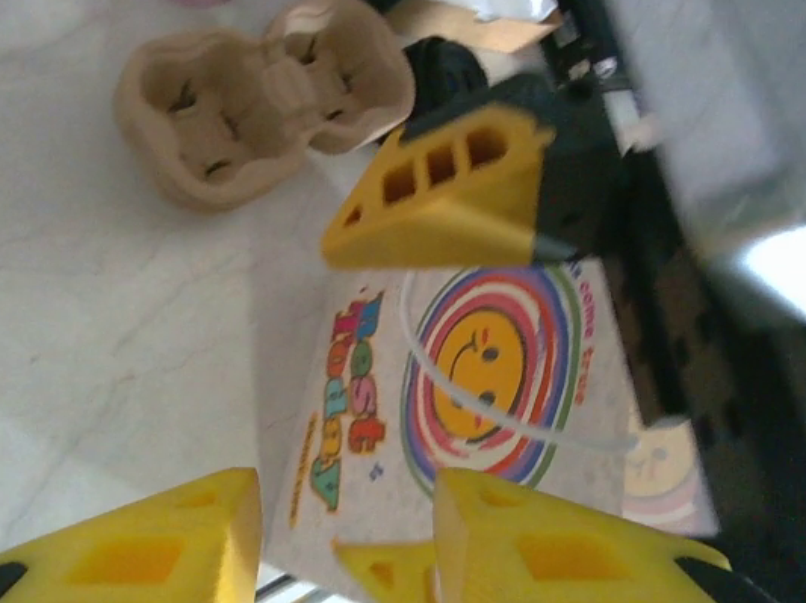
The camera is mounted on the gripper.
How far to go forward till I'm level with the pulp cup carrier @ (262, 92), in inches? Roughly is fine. 13 inches ahead.
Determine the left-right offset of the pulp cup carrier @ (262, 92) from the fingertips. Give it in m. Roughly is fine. It's 0.05 meters to the left.
